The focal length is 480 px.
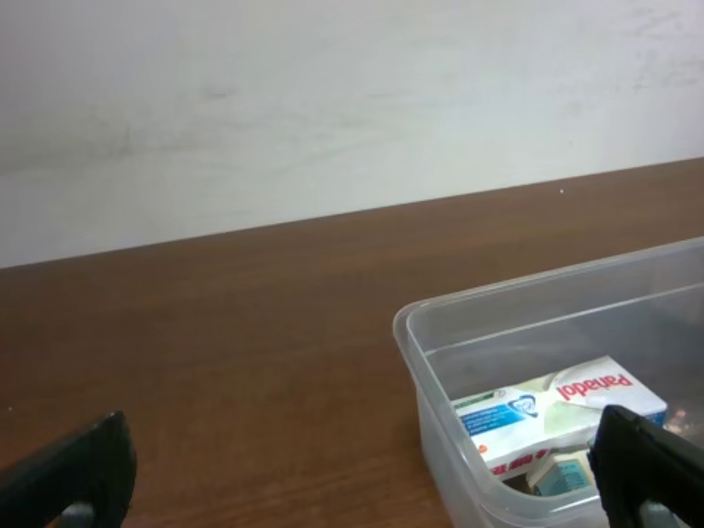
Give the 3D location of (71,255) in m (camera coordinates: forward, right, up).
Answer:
(0.601, -0.349, 0.010)

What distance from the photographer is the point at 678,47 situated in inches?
23.85

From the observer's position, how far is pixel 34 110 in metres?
0.522

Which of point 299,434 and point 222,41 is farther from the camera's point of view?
point 222,41

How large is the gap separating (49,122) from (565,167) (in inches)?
25.36

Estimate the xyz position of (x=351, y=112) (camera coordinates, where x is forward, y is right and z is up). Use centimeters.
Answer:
(57.8, -0.1, 18.4)

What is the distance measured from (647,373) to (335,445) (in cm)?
22.2

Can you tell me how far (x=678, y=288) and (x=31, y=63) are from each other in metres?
0.622

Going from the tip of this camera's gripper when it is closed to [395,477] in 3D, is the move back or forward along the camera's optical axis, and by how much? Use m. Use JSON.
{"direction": "forward", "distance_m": 0.185}

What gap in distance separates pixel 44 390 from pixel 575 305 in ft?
1.317

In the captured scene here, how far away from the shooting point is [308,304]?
45.2 centimetres

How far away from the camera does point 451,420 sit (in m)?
0.187

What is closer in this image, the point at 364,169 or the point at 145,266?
the point at 145,266

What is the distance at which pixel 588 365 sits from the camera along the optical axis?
295 mm

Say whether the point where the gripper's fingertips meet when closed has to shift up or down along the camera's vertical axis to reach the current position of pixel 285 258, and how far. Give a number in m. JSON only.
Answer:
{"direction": "up", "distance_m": 0.040}

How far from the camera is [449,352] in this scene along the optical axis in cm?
27.7

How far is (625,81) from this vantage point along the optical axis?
615 millimetres

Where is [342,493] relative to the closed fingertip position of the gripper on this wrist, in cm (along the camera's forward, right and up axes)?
(18.0, -0.8, -9.9)

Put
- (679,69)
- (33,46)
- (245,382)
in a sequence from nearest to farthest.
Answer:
1. (245,382)
2. (33,46)
3. (679,69)

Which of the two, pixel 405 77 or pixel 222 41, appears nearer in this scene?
pixel 222 41

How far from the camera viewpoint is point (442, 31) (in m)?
0.554

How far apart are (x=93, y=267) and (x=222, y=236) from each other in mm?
152

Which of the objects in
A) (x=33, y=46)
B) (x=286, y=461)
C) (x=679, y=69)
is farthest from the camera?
(x=679, y=69)

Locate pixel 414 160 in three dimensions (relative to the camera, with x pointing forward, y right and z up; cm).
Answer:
(61.8, 8.1, 13.5)

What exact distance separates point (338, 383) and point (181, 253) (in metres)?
0.318

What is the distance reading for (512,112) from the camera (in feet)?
1.999

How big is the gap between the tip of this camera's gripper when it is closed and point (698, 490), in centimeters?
5.6
